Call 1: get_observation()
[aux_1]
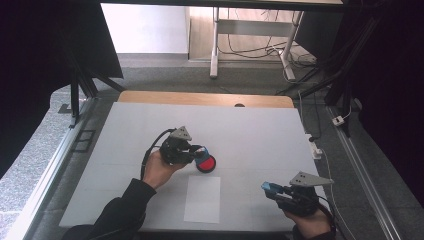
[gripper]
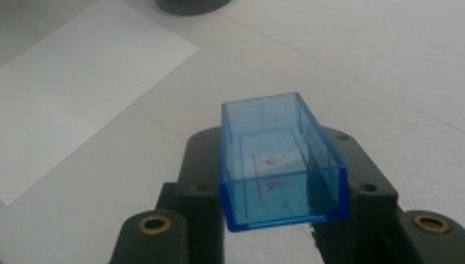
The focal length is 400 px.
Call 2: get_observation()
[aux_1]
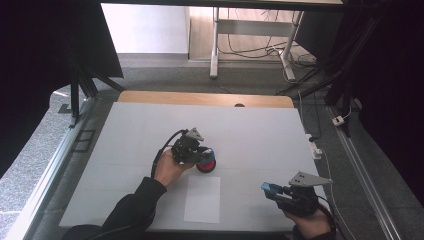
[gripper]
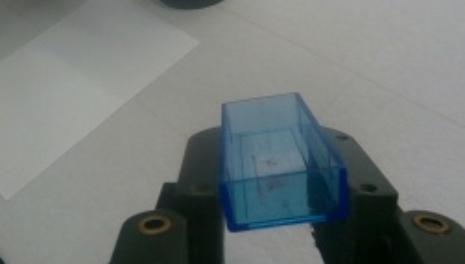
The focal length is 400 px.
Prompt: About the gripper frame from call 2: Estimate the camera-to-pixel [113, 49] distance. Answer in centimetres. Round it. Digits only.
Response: 27

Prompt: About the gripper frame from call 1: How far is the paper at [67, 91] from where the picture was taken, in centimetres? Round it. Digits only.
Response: 26

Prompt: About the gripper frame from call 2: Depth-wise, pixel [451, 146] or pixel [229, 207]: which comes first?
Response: pixel [229, 207]

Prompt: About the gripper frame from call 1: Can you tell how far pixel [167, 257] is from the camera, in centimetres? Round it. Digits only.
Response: 6

